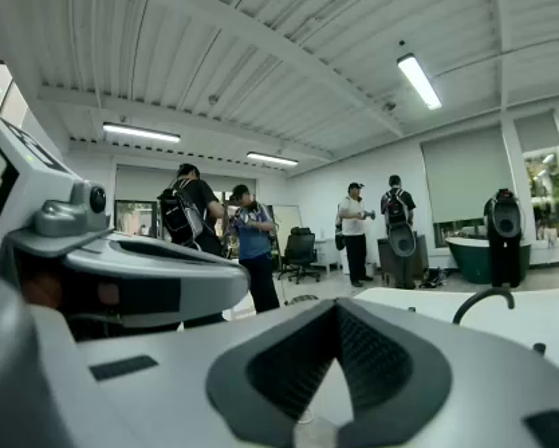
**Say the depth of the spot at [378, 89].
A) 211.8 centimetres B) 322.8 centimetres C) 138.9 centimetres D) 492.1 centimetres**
A

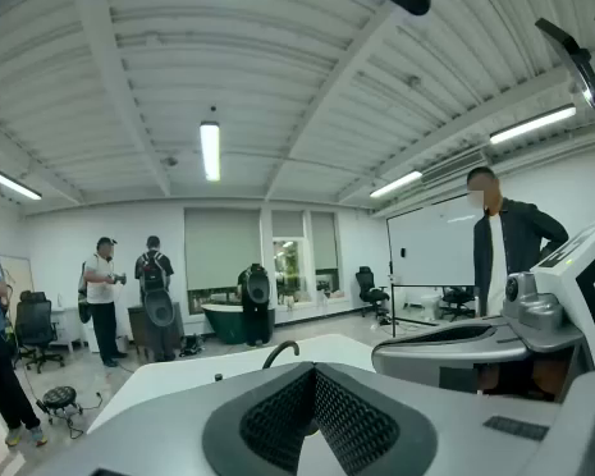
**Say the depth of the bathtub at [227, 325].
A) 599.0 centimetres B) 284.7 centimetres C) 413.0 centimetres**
B

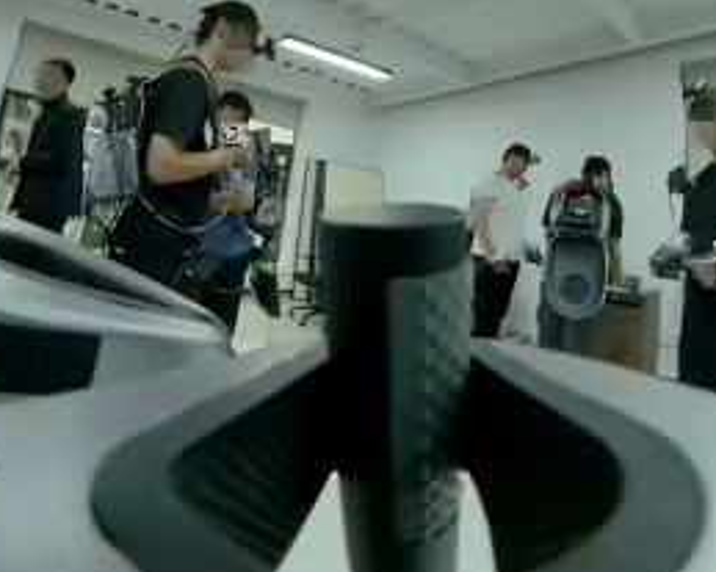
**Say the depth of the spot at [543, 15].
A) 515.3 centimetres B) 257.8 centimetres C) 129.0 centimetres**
B

